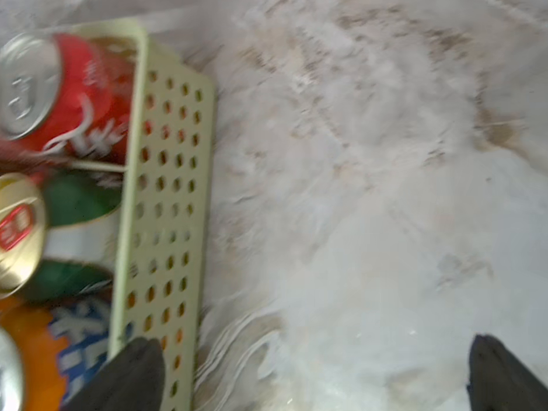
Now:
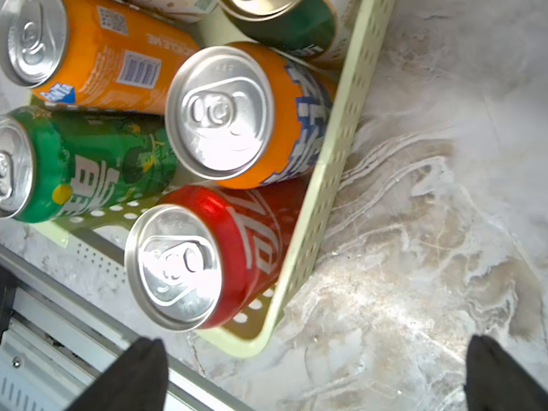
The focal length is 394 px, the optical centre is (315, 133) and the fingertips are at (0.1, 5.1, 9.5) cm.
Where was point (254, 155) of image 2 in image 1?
out of view
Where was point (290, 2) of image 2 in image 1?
[28, 273]
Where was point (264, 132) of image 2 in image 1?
[20, 402]
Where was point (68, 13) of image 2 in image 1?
out of view
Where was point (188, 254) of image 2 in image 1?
out of view
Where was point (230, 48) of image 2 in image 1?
out of view
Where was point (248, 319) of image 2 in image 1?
out of view
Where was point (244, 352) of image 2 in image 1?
out of view
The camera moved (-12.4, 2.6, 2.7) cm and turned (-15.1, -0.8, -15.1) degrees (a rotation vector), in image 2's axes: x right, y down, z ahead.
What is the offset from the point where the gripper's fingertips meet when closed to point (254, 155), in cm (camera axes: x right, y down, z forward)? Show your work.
In image 1: out of view, so can't triangulate
Depth ≈ 16.7 cm
Right of the camera = (x - centre x) * depth / focal length = (254 - 315) * 16.7 / 394 = -2.6 cm
Down from the camera = (y - centre y) * depth / focal length = (155 - 133) * 16.7 / 394 = 0.9 cm
Offset = (right, down, depth) - fingertips = (-2.6, 0.9, 16.7) - (0.1, 5.1, 9.5) = (-2.7, -4.2, 7.2) cm
If I closed now, would that point be between the fingertips? no
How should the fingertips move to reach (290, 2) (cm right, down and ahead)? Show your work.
In image 1: (28, 273)
Lens distortion: small
Corrected for the turn = (28, 273) rotated by (15.1, 0.8, 15.1) degrees = (33, 90)
Parallax in x = 33 - 290 = -257 px
Pixels from centre = 33 - 315 = -282 px
Depth = (focal length * move right - pixels from centre * move ahead) / parallax = (394 * (-12.4) - (-282) * 2.7) / (-257) = (-4885.6 - (-761.4)) / (-257) = -4124.2 / (-257) = 16.0 cm
Right of the camera ≈ -1.0 cm
Down from the camera ≈ -5.0 cm
Offset = (right, down, depth) - fingertips = (-1.0, -5.0, 16.0) - (0.1, 5.1, 9.5) = (-1.1, -10.1, 6.5) cm
If I closed now, would that point be between the fingertips? no
